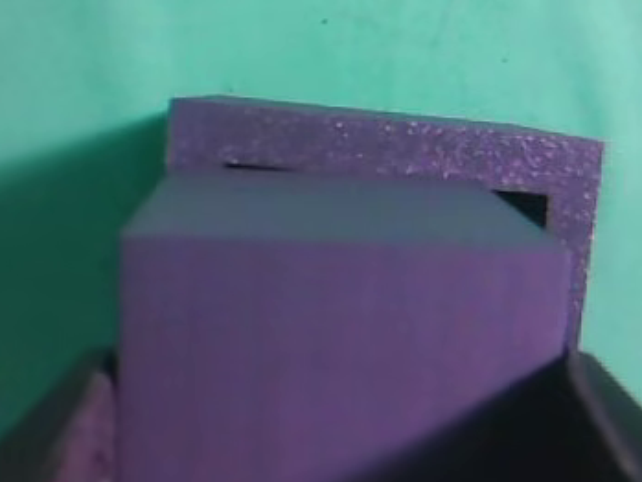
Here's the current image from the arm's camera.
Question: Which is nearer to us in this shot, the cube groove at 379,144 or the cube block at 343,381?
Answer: The cube block

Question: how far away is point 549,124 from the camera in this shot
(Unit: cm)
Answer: Roughly 24.2 cm

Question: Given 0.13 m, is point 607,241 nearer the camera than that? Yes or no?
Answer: No

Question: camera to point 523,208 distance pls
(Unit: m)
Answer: Roughly 0.169 m

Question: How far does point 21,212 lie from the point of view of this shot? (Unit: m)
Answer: Roughly 0.246 m

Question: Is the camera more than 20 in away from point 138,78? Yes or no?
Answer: No

